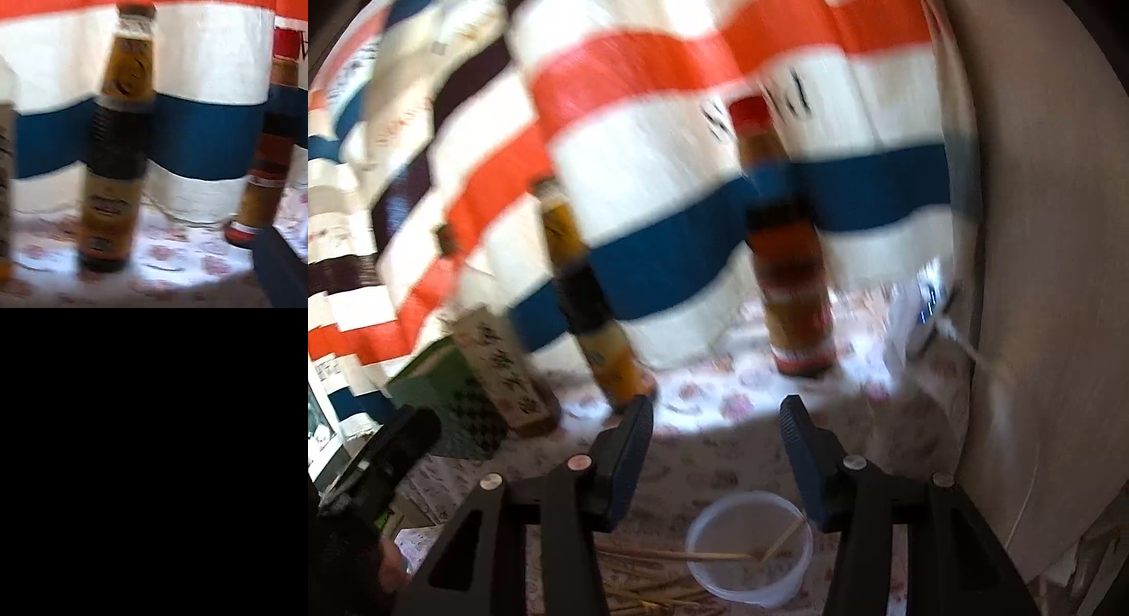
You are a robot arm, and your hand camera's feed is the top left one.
- the yellow label at <110, 208> grip opening: 4.9 cm
- farthest of the yellow label at <110, 208> and the red-capped brown sauce bottle at <270, 148>: the red-capped brown sauce bottle
- d(the yellow label at <110, 208>, the red-capped brown sauce bottle at <270, 148>): 18.9 cm
